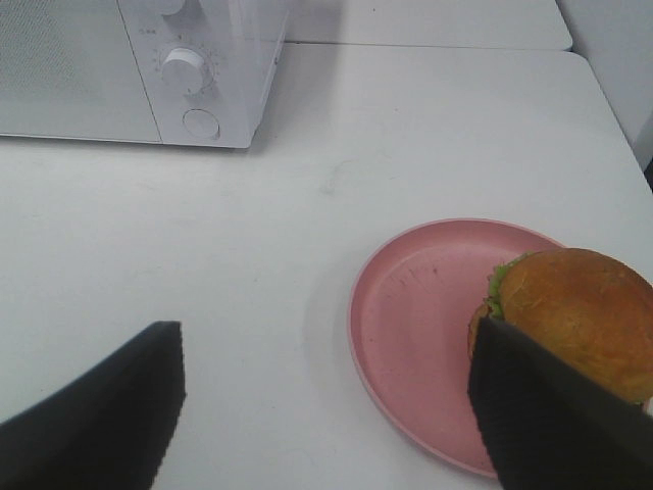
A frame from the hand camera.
Between the spot at (155, 266) and the spot at (589, 264), what's the distance (inches)? Round it. Answer in a sentence. Answer: Going straight from the spot at (155, 266) to the spot at (589, 264) covers 13 inches.
Between the pink plate seen at (417, 315) and the burger seen at (576, 305), what's the distance (inches)? Round it. Answer in a sentence. Answer: Going straight from the pink plate seen at (417, 315) to the burger seen at (576, 305) covers 5 inches.
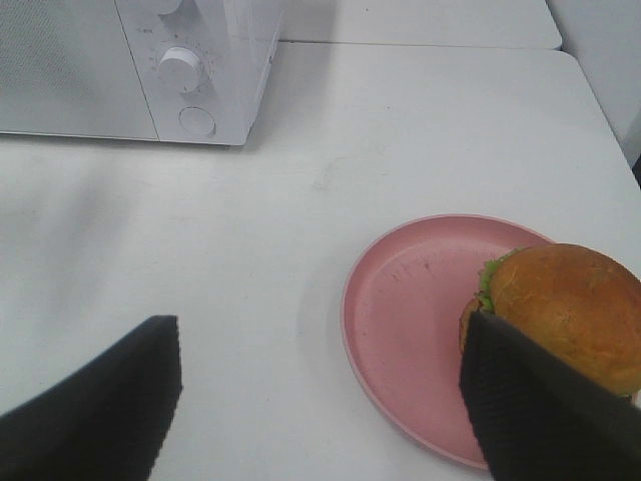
Between the burger seen at (566, 302) and the pink plate seen at (401, 321), what's the distance (inches)? Round it. Answer in a sentence. Answer: Going straight from the burger seen at (566, 302) to the pink plate seen at (401, 321) covers 5 inches.
Between the spot at (569, 313) and the spot at (375, 448), what's the distance (inches)? Round it. Answer in a sentence. Answer: Going straight from the spot at (569, 313) to the spot at (375, 448) covers 6 inches.
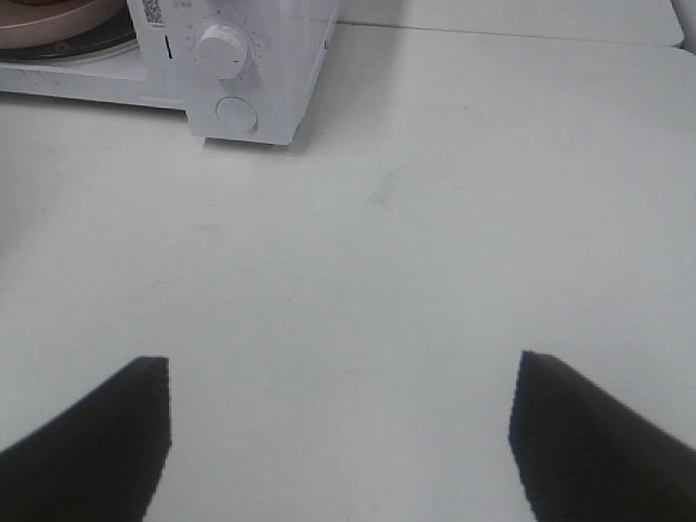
Between the spot at (101, 153) and the plate seen at (30, 24), what's the distance (inches)? Round it. Answer in a sentence. Answer: Going straight from the spot at (101, 153) to the plate seen at (30, 24) covers 5 inches.
Between the spot at (133, 53) and the spot at (389, 62), what's the distance (inches)? Round it. Answer in a sentence. Answer: Going straight from the spot at (133, 53) to the spot at (389, 62) covers 10 inches.
